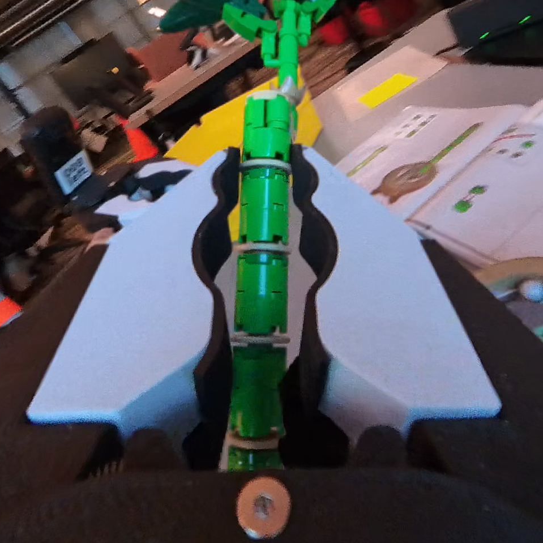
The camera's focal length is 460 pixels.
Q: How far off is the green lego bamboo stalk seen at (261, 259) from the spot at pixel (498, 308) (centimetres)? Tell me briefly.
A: Just about 7.2 cm.
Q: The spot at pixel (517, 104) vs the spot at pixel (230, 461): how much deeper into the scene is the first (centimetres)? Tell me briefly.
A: Approximately 28.4 cm.
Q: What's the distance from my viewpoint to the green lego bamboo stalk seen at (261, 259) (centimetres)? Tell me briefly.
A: 13.8 cm or so.
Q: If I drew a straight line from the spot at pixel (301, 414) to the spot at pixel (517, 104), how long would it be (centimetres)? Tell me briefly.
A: Close to 42.0 cm.
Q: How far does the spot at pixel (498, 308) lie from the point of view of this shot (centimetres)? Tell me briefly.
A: Around 8.2 cm.
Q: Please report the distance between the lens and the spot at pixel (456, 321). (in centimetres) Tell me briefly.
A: Roughly 8.0 cm.
